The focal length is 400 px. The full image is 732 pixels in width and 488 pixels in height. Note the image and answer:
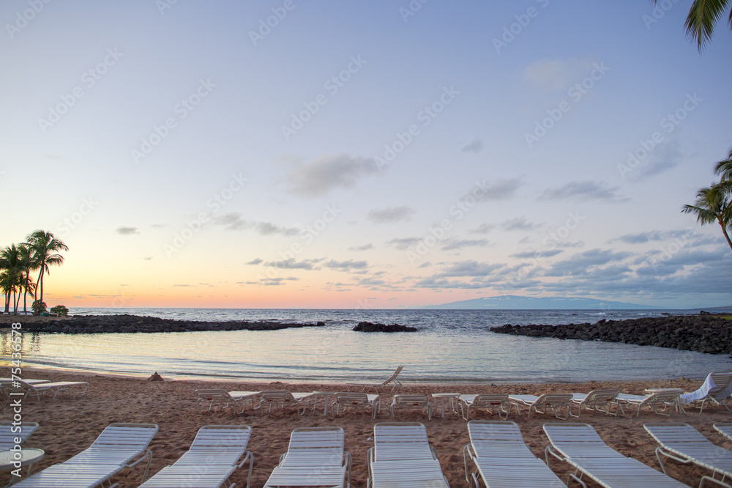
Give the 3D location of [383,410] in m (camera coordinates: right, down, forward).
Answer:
(0.39, 3.78, 9.03)

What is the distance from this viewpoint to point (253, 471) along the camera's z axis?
536 centimetres

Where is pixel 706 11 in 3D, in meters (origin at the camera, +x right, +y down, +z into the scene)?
(5.81, -3.97, 6.80)

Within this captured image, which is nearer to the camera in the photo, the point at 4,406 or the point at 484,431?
the point at 484,431

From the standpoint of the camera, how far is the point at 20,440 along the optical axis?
5.01 m

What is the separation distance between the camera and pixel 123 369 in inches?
704

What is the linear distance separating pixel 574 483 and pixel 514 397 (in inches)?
156

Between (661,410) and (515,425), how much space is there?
6.14 m

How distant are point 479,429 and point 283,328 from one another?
153 feet

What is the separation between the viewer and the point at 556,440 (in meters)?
5.11

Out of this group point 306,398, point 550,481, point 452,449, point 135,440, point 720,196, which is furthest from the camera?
point 720,196

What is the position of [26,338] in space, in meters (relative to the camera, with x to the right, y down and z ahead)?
(-24.78, 6.92, 29.06)

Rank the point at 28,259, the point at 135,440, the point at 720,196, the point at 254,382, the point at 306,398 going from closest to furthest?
1. the point at 135,440
2. the point at 306,398
3. the point at 254,382
4. the point at 720,196
5. the point at 28,259

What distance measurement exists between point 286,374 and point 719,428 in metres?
14.9

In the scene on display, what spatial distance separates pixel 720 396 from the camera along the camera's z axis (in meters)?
8.91

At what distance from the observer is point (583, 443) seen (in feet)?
16.6

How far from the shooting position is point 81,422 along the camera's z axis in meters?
7.85

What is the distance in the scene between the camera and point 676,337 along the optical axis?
99.6 feet

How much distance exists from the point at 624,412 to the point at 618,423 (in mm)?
1277

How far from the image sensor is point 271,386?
13.0 m

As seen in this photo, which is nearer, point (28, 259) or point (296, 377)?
point (296, 377)

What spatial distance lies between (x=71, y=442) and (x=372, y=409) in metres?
5.54

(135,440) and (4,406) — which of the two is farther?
(4,406)
